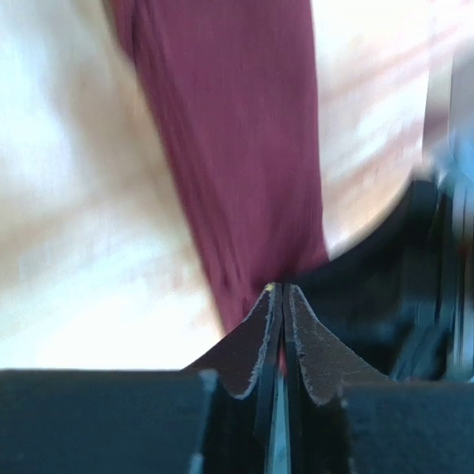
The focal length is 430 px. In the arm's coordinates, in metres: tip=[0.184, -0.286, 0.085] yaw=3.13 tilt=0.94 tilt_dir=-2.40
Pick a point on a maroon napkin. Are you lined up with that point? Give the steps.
Maroon napkin: pixel (221, 51)
Going straight down, the gripper lands at: (163, 245)
Gap right in the image ≈ 0.032 m
Gap up in the image ≈ 0.088 m
Image right, in the arm's axes = (cos(yaw), sin(yaw)) = (cos(3.13), sin(3.13)) = (-1.000, 0.012)
Image up, in the arm's axes = (-sin(yaw), cos(yaw)) = (-0.012, -1.000)
Move = gap right × image right + gap up × image up = 0.032 × (-1.000, 0.012) + 0.088 × (-0.012, -1.000) = (-0.033, -0.088) m
Goal = tip + move = (0.184, -0.286) + (-0.033, -0.088) = (0.151, -0.374) m
Length of the move = √((-0.033)² + (-0.088)²) = 0.094 m
Lined up (within 0.02 m)? 0.094 ≥ 0.02, so no
